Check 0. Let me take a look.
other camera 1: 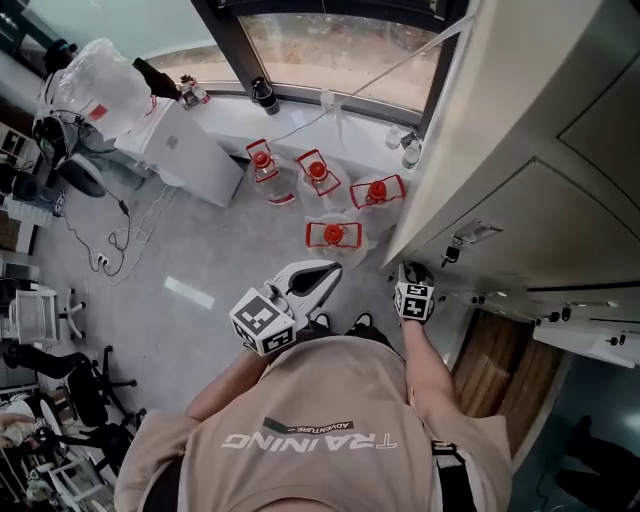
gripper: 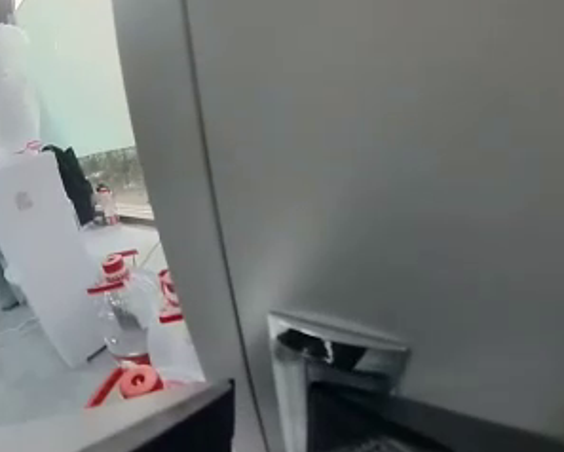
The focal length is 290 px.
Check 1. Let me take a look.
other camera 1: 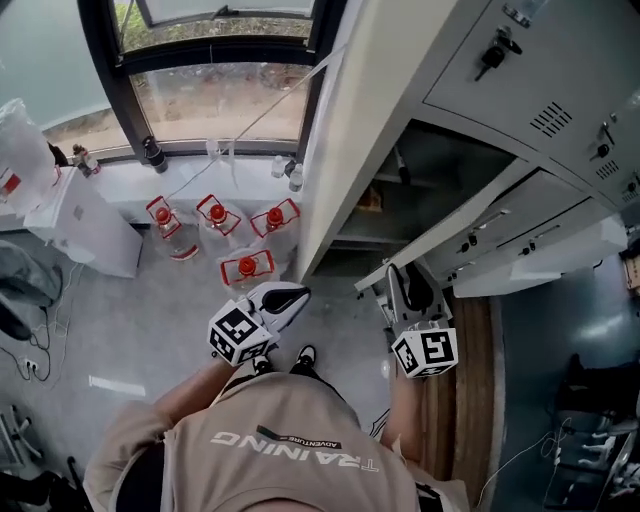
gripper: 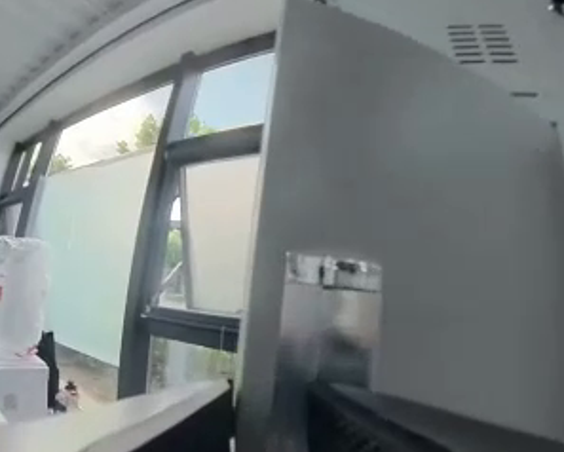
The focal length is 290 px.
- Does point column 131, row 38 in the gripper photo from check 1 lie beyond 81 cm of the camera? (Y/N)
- Y
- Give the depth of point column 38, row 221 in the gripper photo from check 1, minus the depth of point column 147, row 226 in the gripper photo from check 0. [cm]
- 55.2 cm
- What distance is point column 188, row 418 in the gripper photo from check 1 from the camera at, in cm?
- around 7.3 cm
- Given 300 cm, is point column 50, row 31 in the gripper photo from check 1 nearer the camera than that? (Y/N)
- Y
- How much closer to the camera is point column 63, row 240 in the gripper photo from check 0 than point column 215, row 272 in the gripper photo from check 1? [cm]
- 32.8 cm
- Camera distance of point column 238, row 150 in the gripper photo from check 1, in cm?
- around 130.0 cm
